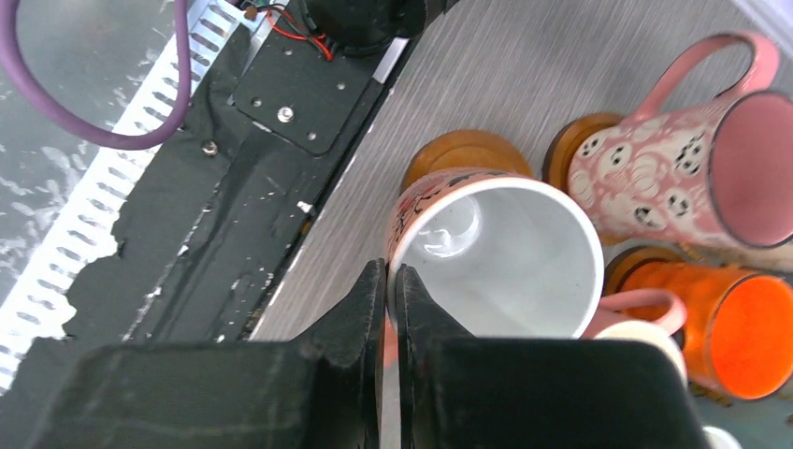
1. From the wrist camera, does the pink cup at x=681, y=175 show up left or right of the gripper?
Right for the pink cup at x=681, y=175.
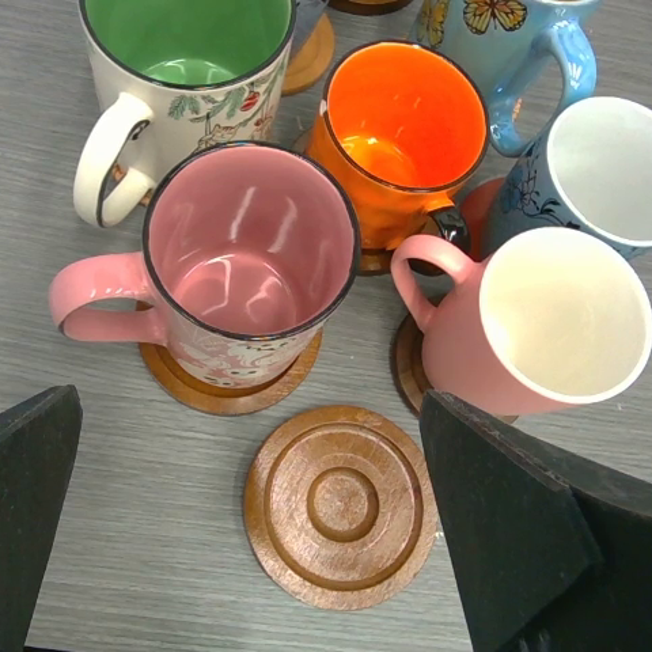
2. From the wrist camera, does the bare grooved coaster at x=337, y=489 show up left or right of the gripper?
Right for the bare grooved coaster at x=337, y=489.
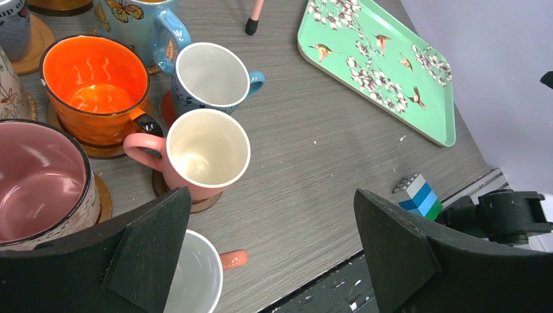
3. From the wrist camera, does the all-pink mug at x=202, y=163 show up left or right of the gripper?
Left for the all-pink mug at x=202, y=163.
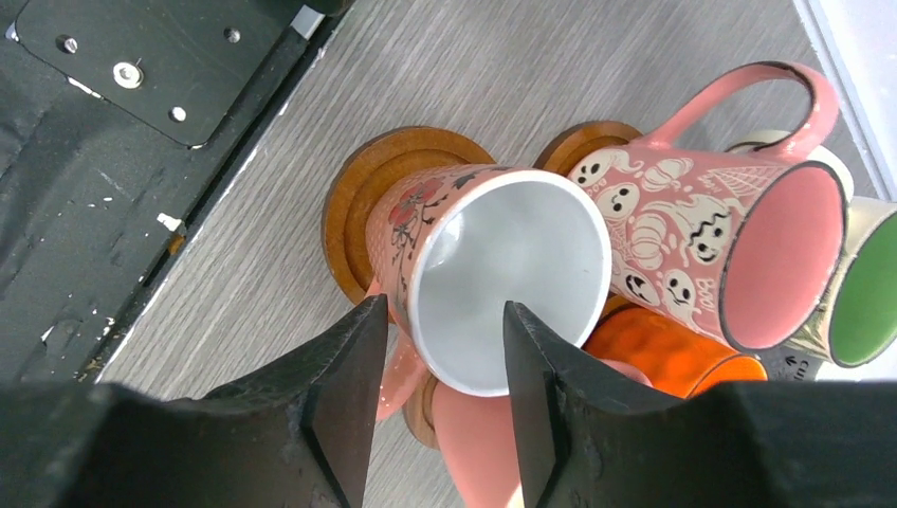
4. From the wrist camera, does the pink cup at x=724, y=219 show up left or right of the gripper?
Right for the pink cup at x=724, y=219.
